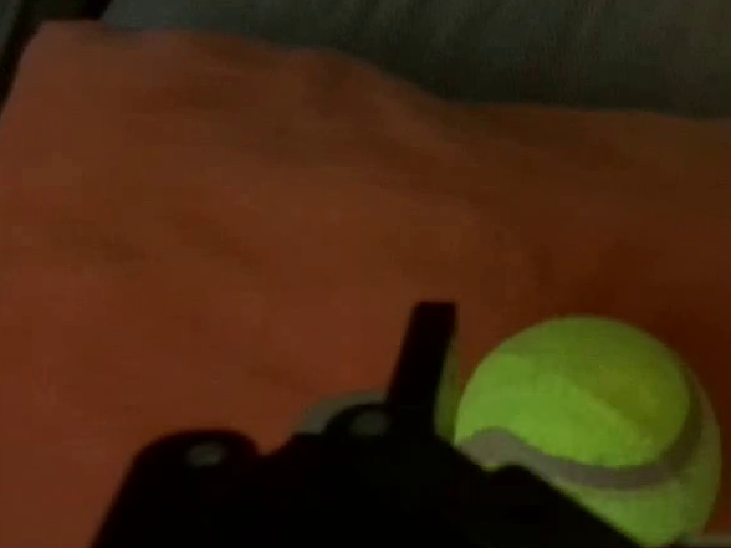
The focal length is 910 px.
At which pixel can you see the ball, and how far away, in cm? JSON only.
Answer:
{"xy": [596, 409], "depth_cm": 20.9}

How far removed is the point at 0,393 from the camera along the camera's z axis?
27.8cm

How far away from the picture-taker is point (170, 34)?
371 mm

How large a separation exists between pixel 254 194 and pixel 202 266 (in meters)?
0.025

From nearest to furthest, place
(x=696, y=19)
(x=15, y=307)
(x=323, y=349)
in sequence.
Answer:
(x=323, y=349) < (x=15, y=307) < (x=696, y=19)

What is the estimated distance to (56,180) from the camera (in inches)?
12.22

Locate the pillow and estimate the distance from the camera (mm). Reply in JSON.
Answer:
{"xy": [158, 262], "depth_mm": 272}

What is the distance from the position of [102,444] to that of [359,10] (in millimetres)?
297

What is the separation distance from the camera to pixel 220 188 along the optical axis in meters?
0.279

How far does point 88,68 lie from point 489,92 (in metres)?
0.186

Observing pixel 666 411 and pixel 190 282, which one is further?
pixel 190 282

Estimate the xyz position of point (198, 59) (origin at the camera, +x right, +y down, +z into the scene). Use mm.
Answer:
(-60, -79, 348)

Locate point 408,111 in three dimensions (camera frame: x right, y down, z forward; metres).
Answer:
(0.014, -0.052, 0.290)

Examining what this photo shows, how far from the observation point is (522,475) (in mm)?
98

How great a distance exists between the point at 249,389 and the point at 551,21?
289 millimetres

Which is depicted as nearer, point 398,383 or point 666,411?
point 398,383

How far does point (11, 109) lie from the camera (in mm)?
355

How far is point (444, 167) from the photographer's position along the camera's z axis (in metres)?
0.267

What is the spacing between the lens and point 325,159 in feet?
0.897
